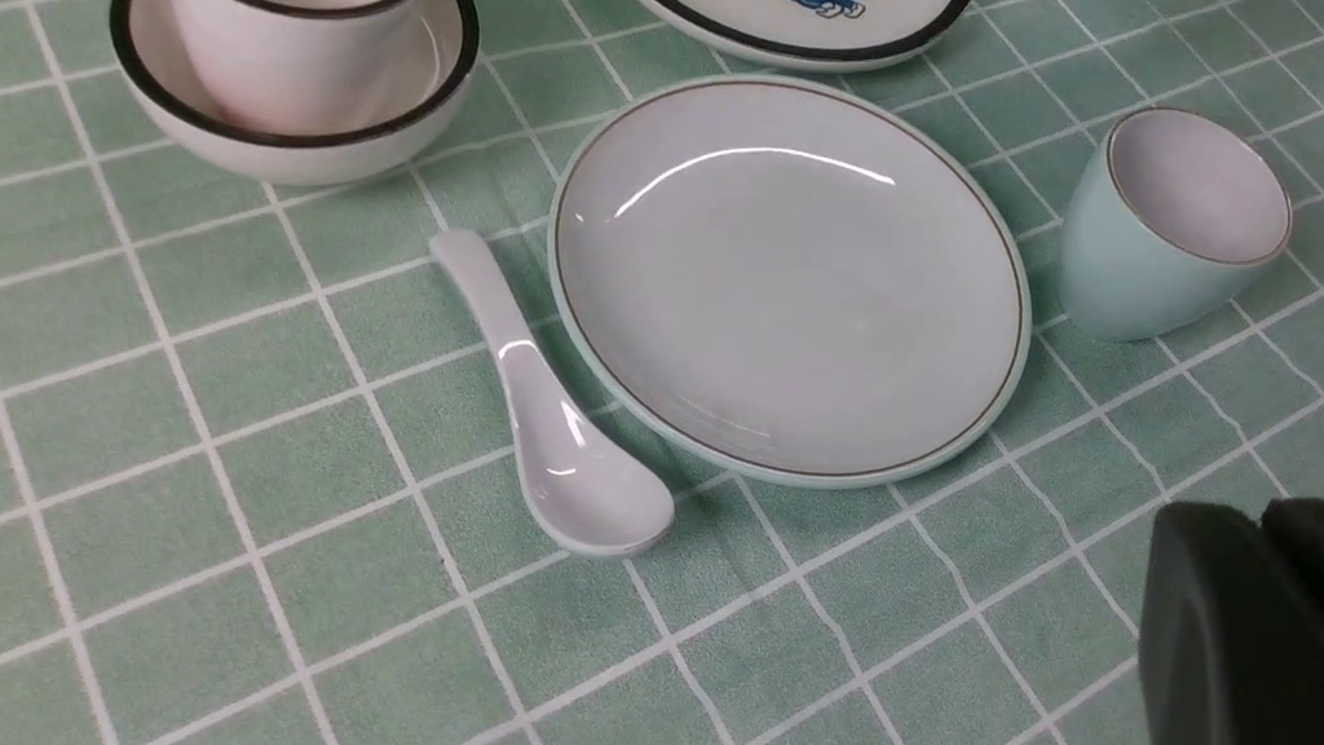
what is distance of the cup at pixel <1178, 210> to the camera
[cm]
46.5 centimetres

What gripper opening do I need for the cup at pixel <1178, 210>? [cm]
9.2 centimetres

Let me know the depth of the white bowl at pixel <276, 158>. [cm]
36.2 centimetres

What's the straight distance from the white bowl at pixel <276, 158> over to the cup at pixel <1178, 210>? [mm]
329 millimetres

